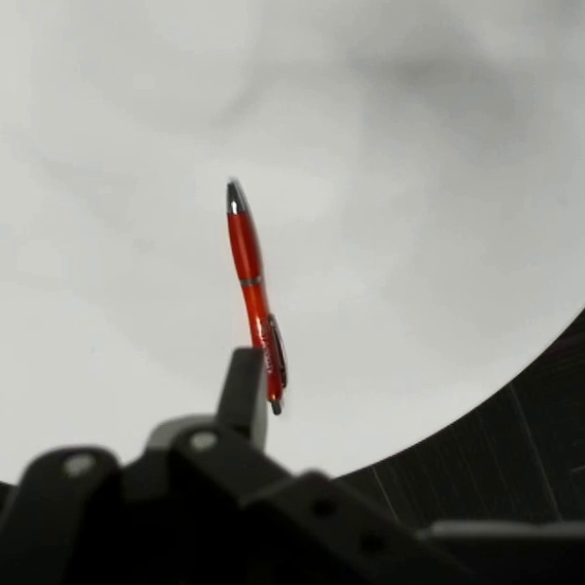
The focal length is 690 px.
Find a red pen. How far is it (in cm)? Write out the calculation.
Location: (241, 228)
Edges: (229, 179), (282, 404)
Span in the image = sqrt((282 - 229)^2 + (404 - 179)^2) = 231 px
True span: about 13.6 cm
Distance = focal length * true span / span in the image = 690 * 13.6 / 231 = 40.6 cm
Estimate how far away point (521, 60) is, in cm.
34.2
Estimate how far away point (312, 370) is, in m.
0.407
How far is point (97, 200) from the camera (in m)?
0.376
